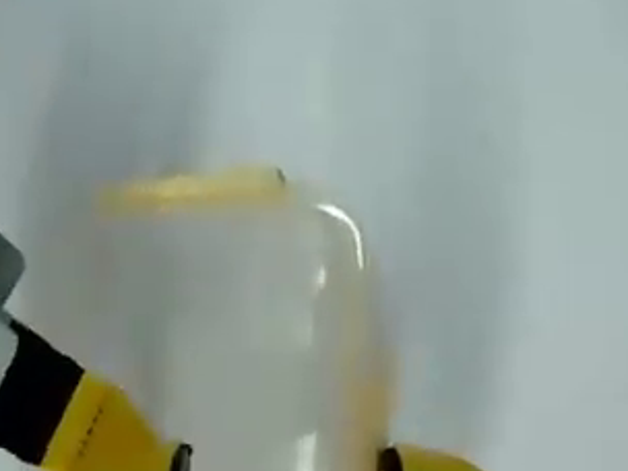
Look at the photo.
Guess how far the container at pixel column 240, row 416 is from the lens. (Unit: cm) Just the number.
19.1
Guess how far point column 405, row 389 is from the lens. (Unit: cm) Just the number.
18.5
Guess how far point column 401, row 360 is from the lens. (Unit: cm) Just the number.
18.7
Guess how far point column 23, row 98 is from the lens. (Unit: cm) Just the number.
23.5
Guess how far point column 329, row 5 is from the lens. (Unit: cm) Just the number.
21.8
